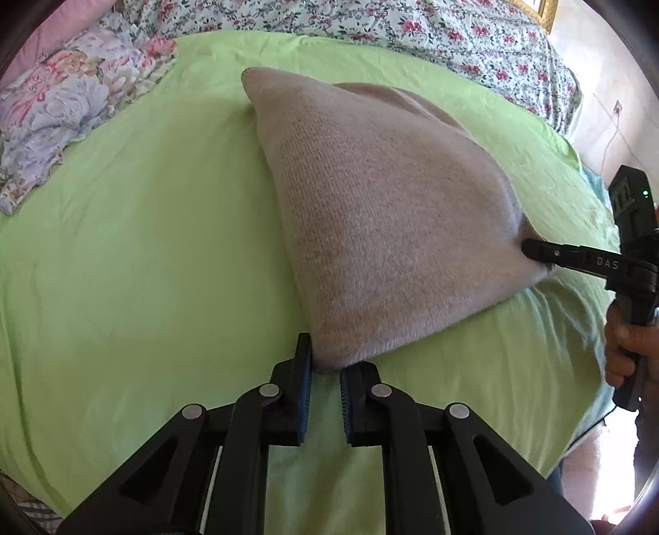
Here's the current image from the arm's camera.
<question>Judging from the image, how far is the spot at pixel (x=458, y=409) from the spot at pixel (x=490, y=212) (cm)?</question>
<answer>around 14.5 cm</answer>
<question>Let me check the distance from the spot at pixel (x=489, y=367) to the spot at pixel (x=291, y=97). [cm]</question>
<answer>around 23.4 cm</answer>
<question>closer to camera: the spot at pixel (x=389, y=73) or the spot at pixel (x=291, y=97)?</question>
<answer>the spot at pixel (x=291, y=97)</answer>
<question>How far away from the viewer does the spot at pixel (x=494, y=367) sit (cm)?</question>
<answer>around 13.2 cm</answer>
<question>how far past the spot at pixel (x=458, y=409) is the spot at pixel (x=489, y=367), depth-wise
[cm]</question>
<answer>around 6.7 cm</answer>
